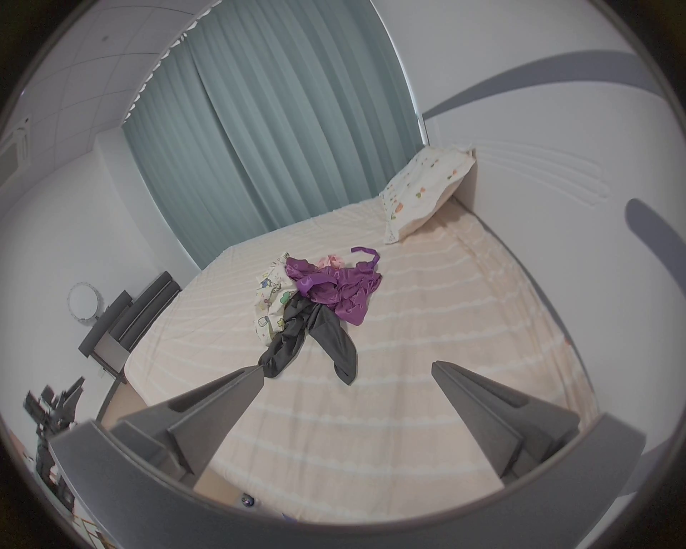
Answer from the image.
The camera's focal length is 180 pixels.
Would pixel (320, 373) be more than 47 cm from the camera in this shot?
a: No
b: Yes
a
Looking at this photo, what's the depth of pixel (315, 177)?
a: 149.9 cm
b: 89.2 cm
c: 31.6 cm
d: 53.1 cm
a
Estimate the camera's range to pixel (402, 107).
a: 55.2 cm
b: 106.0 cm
b
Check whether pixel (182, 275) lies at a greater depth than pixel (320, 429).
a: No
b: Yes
b
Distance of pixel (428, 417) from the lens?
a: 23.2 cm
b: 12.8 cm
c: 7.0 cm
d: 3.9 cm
a
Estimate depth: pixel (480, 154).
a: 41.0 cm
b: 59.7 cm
a
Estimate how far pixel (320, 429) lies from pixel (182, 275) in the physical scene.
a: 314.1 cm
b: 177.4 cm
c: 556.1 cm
a
